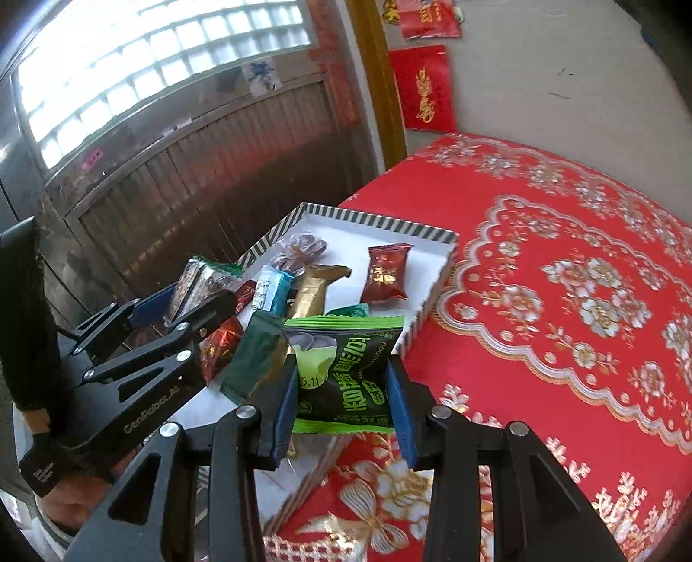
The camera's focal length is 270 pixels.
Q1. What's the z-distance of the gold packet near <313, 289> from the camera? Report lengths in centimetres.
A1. I'd say 21.2 centimetres.

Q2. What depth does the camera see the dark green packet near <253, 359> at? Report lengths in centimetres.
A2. 23.1 centimetres.

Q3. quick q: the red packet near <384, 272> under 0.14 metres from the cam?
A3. No

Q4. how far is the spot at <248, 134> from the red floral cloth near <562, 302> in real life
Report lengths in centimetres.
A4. roughly 58.5 centimetres

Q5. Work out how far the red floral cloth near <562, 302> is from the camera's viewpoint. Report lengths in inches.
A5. Around 8.2 inches.

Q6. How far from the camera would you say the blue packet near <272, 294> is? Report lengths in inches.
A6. 10.4 inches or so.

